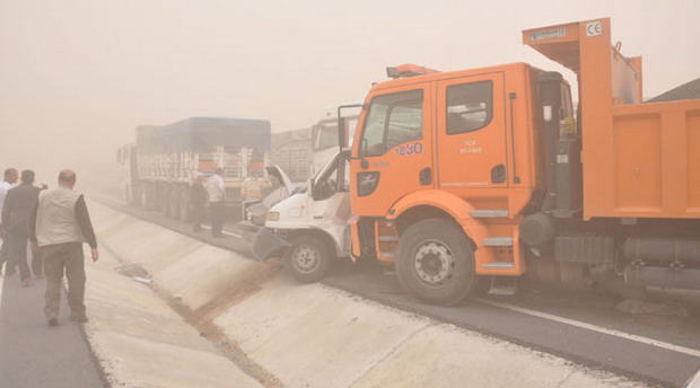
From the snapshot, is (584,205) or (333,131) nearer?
(584,205)

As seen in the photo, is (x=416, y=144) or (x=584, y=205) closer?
(x=584, y=205)

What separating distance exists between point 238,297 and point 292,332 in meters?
2.41

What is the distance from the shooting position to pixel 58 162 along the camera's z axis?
243ft

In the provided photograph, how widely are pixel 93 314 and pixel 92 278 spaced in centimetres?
376

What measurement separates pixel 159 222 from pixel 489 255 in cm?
1479

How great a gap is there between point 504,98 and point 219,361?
14.8 feet

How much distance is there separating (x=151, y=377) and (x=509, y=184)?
412cm

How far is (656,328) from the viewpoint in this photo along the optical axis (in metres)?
6.07

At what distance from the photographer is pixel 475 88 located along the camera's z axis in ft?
22.0

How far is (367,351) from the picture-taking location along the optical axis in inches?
260

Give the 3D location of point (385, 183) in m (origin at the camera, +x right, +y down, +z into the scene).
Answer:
(0.44, -0.13, 7.46)

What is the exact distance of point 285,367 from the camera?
7156 mm

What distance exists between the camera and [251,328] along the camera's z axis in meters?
8.61

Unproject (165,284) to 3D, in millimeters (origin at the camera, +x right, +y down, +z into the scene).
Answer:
(-3991, 1965, 12992)

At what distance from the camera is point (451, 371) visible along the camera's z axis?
5.62 m

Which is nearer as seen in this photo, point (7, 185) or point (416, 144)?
point (416, 144)

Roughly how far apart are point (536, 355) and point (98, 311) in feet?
18.9

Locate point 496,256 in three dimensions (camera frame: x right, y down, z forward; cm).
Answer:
(164, 70, 672)

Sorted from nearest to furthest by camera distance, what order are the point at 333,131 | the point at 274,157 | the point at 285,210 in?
the point at 285,210
the point at 333,131
the point at 274,157

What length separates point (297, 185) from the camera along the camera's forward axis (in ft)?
33.6

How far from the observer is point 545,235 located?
6.20m

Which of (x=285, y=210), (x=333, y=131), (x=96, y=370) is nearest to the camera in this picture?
(x=96, y=370)
